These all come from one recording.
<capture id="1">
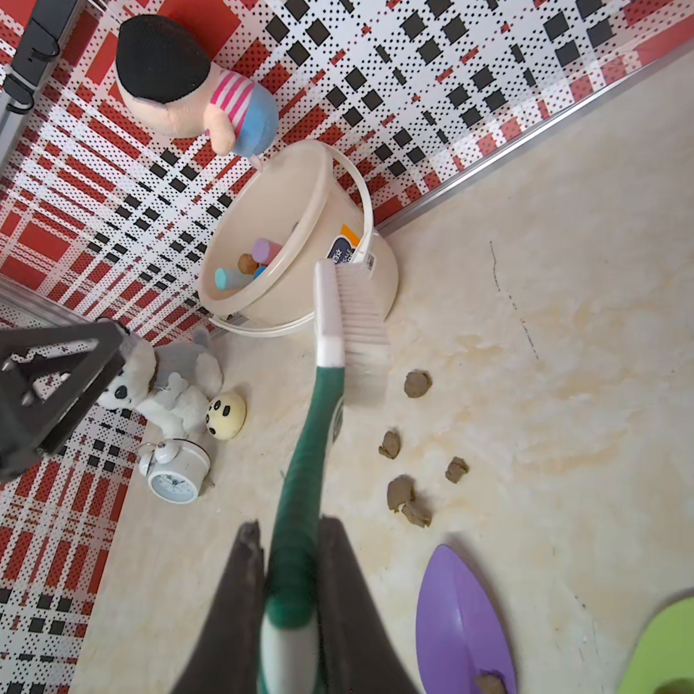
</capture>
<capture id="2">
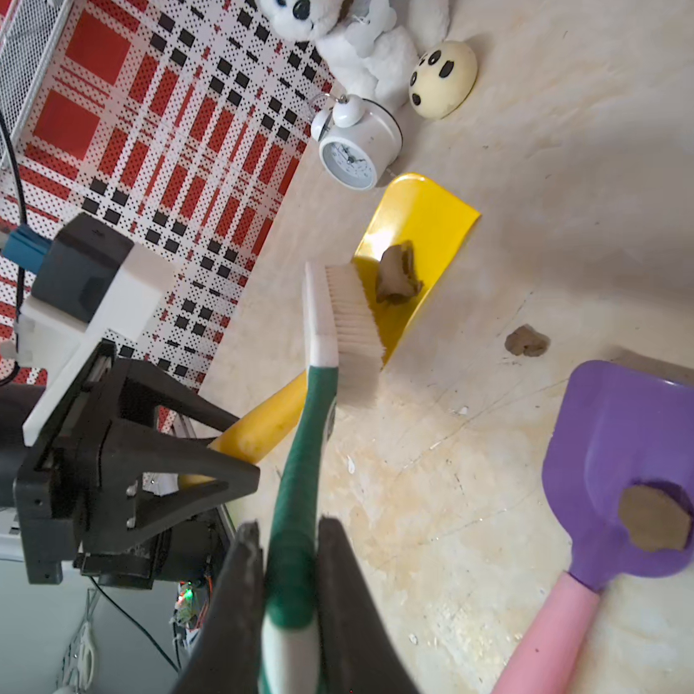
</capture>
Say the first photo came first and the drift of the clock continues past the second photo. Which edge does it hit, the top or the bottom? The top
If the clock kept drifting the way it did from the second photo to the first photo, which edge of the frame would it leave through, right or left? Left
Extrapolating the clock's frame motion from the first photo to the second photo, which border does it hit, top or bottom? Top
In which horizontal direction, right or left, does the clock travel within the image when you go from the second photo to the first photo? Left
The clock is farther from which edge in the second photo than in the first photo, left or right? Left
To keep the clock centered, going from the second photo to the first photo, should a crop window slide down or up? Down
